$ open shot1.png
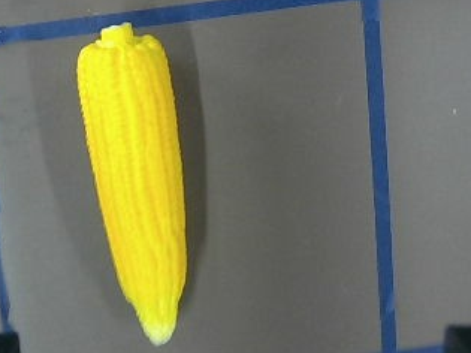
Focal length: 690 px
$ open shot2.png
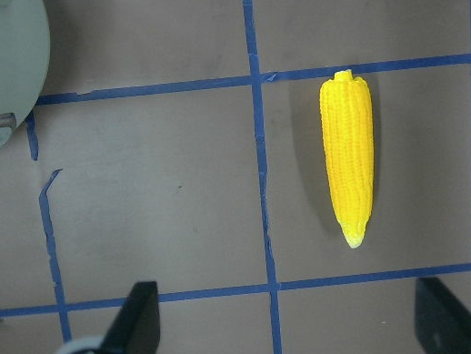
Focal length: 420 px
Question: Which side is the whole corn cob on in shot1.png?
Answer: Left.

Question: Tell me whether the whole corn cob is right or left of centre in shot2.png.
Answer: Right.

